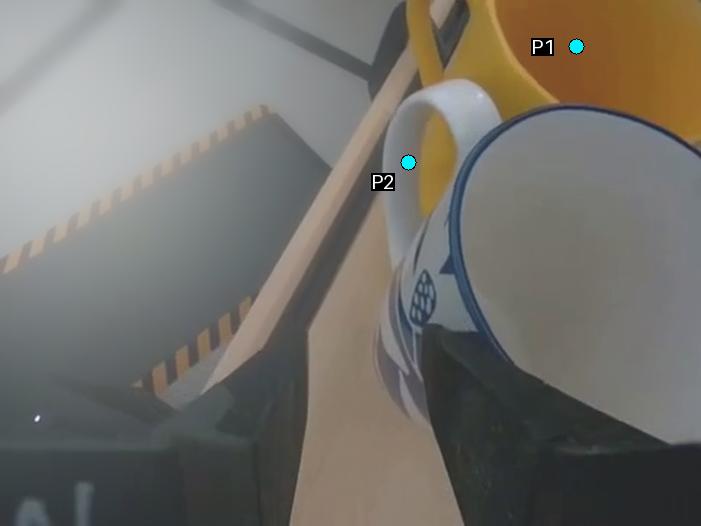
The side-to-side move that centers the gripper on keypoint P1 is 9 cm right.
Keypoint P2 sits 7 cm from the gripper's fingertips.
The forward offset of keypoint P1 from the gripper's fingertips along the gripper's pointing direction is 11 cm.
